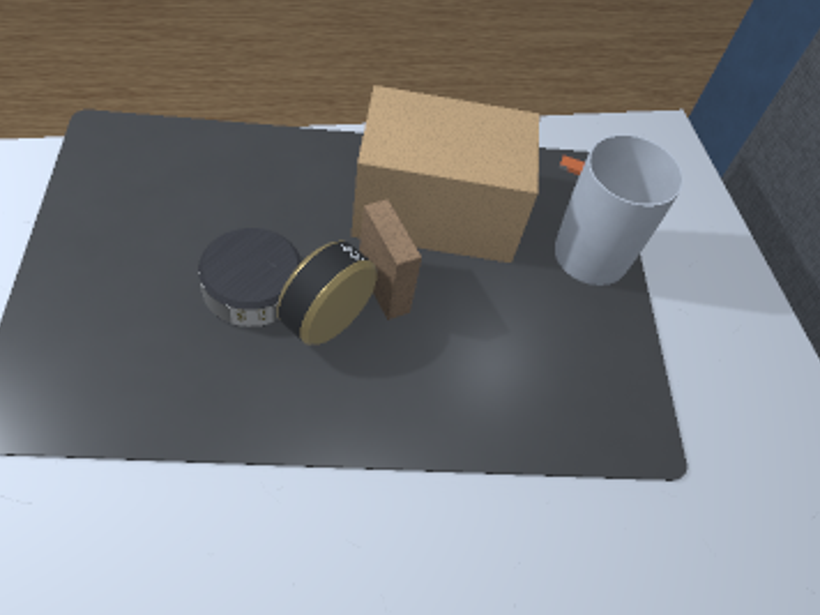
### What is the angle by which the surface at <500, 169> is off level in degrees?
0

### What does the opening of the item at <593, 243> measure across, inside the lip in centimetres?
7.8

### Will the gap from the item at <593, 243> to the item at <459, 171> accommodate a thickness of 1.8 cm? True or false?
True.

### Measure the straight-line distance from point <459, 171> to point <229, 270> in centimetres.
20.7

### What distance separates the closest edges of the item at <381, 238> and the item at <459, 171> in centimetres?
1.8

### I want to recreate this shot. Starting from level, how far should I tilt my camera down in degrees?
55

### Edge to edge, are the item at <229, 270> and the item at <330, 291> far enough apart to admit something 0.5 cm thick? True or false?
True.

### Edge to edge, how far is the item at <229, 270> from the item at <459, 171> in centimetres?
6.3

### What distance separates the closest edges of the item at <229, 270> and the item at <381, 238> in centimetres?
5.4

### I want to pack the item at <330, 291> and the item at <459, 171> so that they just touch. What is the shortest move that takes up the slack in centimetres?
5.3

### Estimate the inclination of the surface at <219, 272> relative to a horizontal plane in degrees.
1

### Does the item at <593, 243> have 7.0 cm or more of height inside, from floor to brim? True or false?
True.

